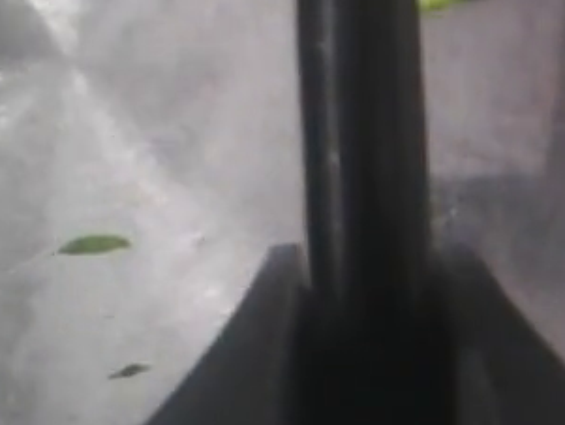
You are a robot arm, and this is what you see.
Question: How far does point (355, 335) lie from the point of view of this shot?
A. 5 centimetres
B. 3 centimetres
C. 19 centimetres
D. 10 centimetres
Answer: D

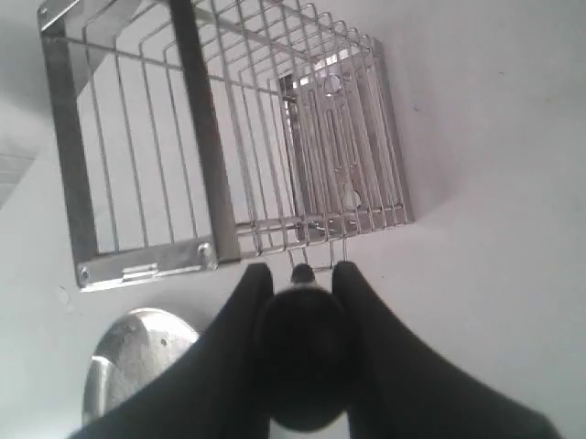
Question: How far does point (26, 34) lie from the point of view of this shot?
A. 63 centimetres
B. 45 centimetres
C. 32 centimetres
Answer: A

